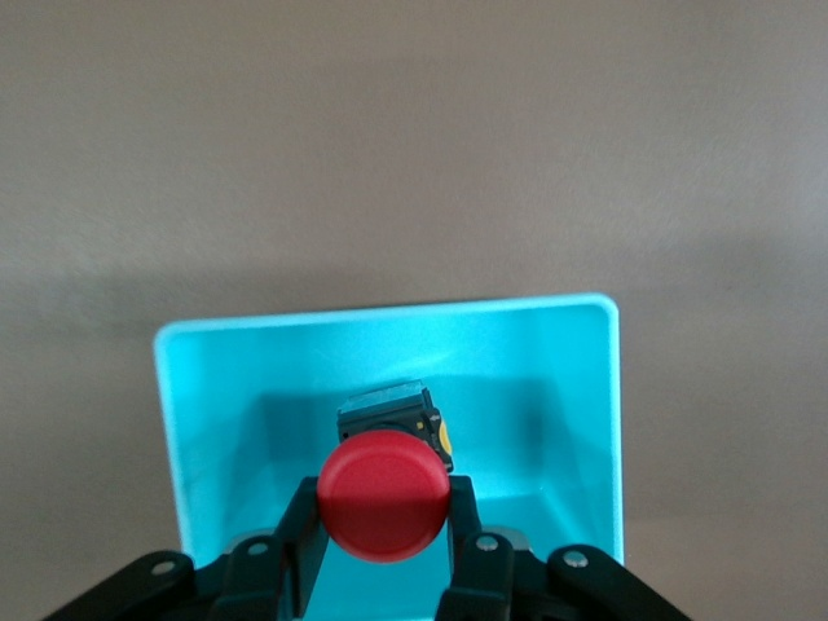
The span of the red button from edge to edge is 3.7 centimeters.
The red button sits 14.1 centimeters from the camera.
